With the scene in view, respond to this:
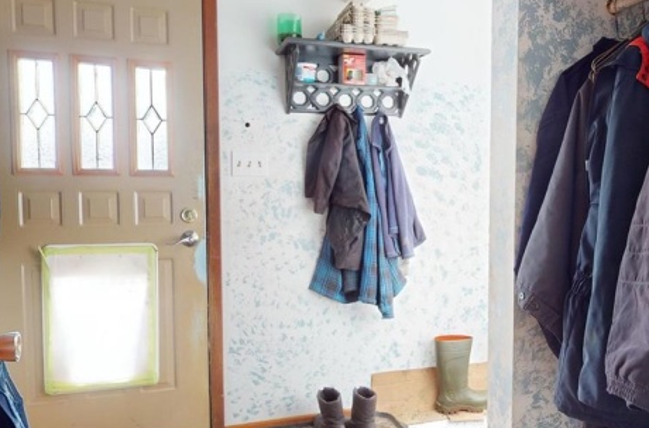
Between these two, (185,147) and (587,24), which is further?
(185,147)

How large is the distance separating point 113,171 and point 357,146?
3.40 feet

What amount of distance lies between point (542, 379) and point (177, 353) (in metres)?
1.71

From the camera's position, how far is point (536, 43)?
1334mm

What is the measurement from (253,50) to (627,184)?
1.89m

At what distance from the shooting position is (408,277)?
2.83m

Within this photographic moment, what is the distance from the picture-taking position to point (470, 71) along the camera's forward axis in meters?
2.85

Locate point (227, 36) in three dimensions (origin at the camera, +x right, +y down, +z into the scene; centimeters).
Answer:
(-40, -77, 256)

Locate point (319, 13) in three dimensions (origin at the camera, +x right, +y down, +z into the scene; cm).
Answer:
(-1, -91, 265)

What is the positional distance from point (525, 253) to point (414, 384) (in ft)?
5.78

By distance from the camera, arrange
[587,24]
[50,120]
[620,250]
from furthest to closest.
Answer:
[50,120] → [587,24] → [620,250]

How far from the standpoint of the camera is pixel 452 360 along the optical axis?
110 inches

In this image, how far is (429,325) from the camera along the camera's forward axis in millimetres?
2866

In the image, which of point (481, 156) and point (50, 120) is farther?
point (481, 156)

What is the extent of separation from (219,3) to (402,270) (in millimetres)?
1460

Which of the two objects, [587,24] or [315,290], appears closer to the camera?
[587,24]

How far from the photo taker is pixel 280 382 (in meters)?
2.68

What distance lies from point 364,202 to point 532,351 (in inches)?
51.4

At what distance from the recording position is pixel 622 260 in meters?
0.99

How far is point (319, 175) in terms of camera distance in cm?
259

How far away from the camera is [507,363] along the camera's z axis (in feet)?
4.54

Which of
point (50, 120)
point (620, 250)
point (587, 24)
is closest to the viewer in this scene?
point (620, 250)

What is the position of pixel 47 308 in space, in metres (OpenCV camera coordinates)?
(-1.11, 0.39, 2.47)
